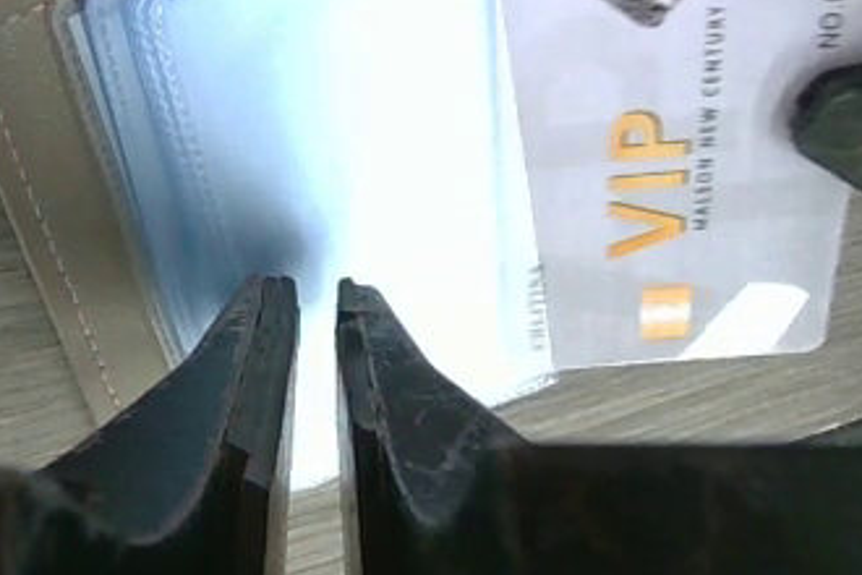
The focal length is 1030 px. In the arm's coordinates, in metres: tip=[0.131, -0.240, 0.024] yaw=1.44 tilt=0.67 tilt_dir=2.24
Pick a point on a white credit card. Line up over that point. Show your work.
White credit card: at (680, 1)
Spot straight below the gripper: (291, 292)
Offset right in the image ≈ 0.054 m
Offset up in the image ≈ 0.041 m
Image right, in the arm's axes = (cos(yaw), sin(yaw)) = (cos(1.44), sin(1.44)) = (0.130, 0.991)
Image up, in the arm's axes = (-sin(yaw), cos(yaw)) = (-0.991, 0.130)
Move = offset right * image right + offset up * image up = 0.054 * (0.130, 0.991) + 0.041 * (-0.991, 0.130) = (-0.034, 0.059) m
New position = tip + move = (0.131, -0.240) + (-0.034, 0.059) = (0.097, -0.181) m
Length of the move = sqrt((-0.034)^2 + 0.059^2) = 0.068 m
Lined up before moving (within 0.02 m)? 0.068 >= 0.02, so no
